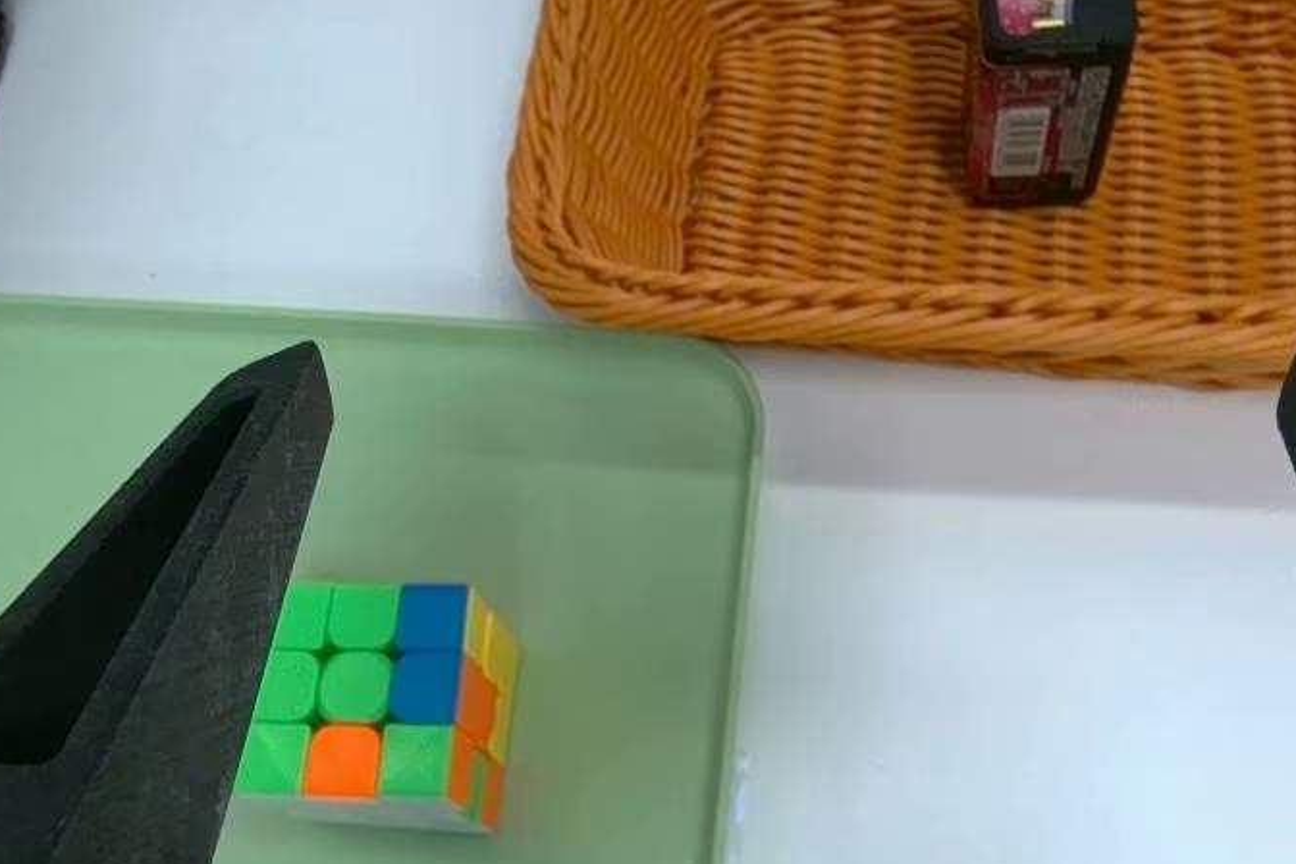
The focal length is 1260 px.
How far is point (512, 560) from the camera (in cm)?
39.0
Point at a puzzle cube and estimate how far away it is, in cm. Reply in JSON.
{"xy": [378, 739], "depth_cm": 31.2}
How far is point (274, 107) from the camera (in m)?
0.479
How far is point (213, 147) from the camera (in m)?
0.473
